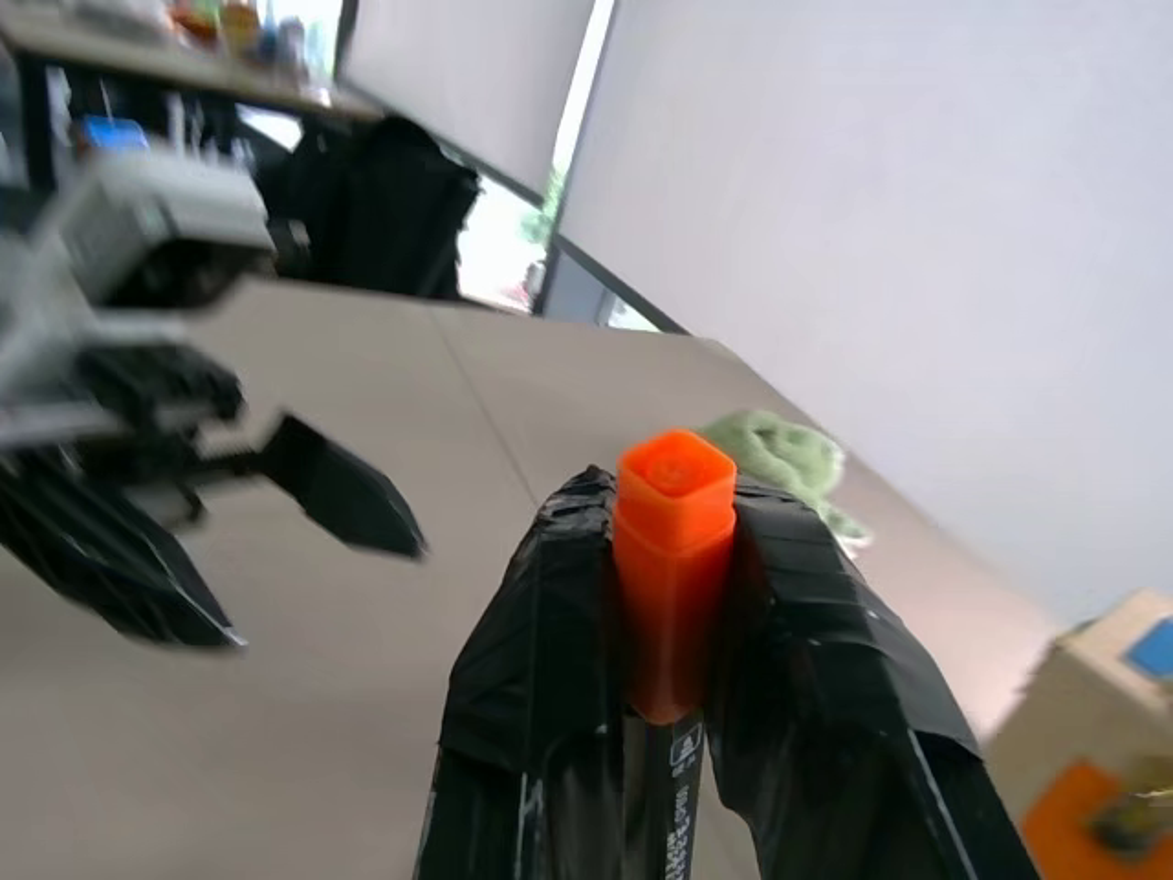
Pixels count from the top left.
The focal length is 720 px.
**Question:** How much does the orange-tipped pen located at [673, 499] measure along its longest side? Answer in a sentence.
**Answer:** It measures roughly 3.2 centimetres.

**Question:** The orange-tipped pen located at [673, 499]: how wide? Answer in a sentence.
**Answer:** I'd estimate 1.1 centimetres.

**Question:** I want to know how far the orange-tipped pen located at [673, 499] is from the camera. Answer in a sentence.
**Answer:** It's 6.9 centimetres away.

